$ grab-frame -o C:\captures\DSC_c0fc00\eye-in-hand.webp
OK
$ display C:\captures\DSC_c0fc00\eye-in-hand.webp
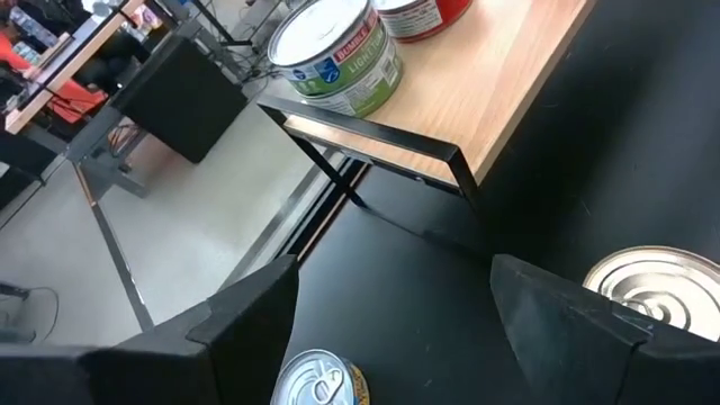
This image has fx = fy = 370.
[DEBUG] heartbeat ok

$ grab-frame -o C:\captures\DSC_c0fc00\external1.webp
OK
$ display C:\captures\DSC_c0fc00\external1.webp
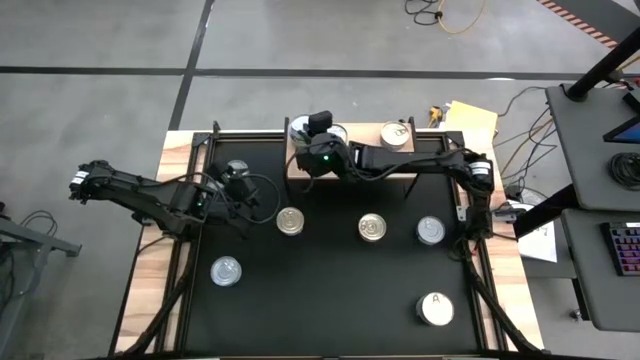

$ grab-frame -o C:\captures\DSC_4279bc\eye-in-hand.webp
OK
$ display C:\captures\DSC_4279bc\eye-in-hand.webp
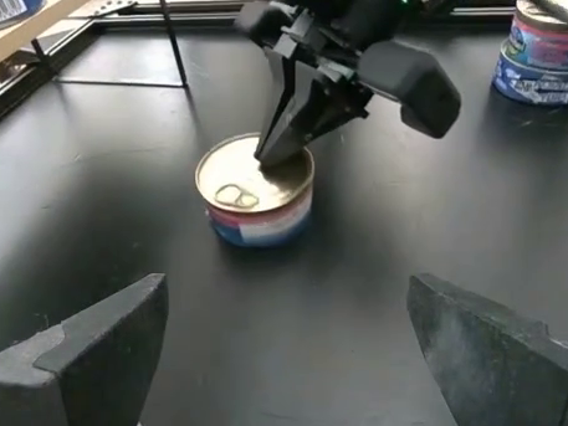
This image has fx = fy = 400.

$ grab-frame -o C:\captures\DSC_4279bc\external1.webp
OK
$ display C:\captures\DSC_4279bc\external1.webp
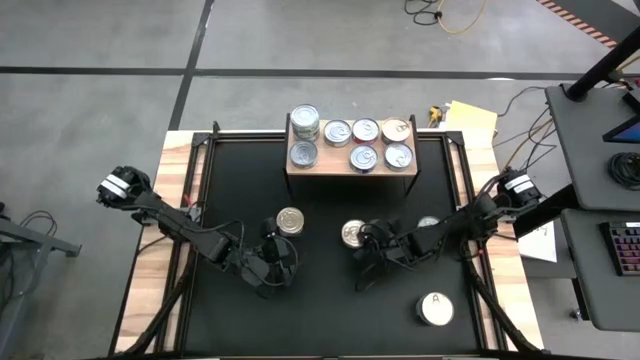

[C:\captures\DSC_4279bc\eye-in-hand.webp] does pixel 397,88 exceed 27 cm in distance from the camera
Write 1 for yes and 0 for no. 0
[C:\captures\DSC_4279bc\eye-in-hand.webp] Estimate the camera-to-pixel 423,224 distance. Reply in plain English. Roughly 30.1 cm from the viewpoint.
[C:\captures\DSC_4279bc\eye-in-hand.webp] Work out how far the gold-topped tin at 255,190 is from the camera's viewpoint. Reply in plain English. About 28.1 cm from the camera.
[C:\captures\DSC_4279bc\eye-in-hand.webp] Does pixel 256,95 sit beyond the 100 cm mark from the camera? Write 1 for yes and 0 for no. 0
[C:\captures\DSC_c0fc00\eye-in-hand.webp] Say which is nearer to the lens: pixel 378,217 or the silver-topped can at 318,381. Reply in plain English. That would be the silver-topped can at 318,381.
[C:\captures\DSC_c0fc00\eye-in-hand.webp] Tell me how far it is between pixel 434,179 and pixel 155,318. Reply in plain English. My estimate is 205.3 cm.
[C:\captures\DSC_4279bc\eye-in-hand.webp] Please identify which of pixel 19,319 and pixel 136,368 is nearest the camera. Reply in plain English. Pixel 136,368 is in front.
